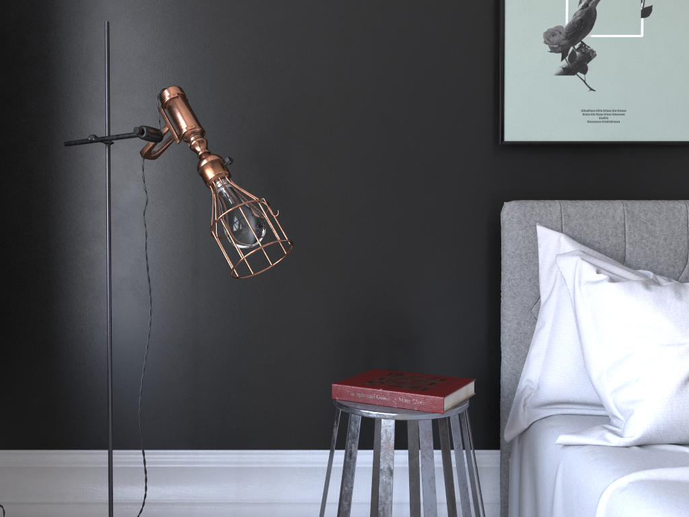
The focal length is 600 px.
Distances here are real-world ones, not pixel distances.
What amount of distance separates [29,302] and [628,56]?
2508mm

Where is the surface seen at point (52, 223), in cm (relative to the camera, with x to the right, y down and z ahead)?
(-114, -18, 234)

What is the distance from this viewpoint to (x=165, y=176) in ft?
7.67

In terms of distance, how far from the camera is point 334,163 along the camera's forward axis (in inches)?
92.0

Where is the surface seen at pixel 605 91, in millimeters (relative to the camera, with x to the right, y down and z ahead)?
(996, -682, 2280)

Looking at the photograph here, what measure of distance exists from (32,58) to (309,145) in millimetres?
1133

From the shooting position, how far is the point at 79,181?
7.67 ft

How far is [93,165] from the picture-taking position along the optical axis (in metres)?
2.34

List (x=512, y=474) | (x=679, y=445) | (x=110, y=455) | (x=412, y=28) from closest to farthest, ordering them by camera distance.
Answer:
(x=679, y=445) < (x=110, y=455) < (x=512, y=474) < (x=412, y=28)

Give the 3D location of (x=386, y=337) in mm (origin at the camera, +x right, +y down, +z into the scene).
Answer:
(166, 264, 2348)

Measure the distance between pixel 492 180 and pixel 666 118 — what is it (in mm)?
693

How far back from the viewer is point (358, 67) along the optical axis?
2328mm

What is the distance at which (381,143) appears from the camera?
7.66ft

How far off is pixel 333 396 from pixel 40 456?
4.47 ft

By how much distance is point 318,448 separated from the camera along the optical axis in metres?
2.36

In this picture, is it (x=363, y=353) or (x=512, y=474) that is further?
(x=363, y=353)

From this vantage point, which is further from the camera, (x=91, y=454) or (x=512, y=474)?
(x=91, y=454)

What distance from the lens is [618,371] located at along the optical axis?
67.2 inches

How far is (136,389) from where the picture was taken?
2354 mm

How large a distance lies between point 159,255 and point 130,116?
1.82ft

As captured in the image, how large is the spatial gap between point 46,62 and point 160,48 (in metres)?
0.45

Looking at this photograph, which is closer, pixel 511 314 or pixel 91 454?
pixel 511 314

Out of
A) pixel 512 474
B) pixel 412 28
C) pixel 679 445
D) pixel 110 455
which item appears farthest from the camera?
pixel 412 28
